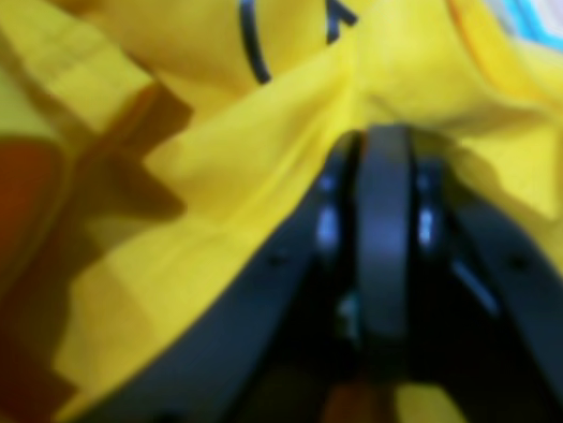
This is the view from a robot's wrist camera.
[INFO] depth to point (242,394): 6.5 cm
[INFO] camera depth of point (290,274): 8.2 cm
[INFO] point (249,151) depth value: 12.7 cm
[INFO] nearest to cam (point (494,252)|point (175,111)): point (494,252)
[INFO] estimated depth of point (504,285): 7.4 cm
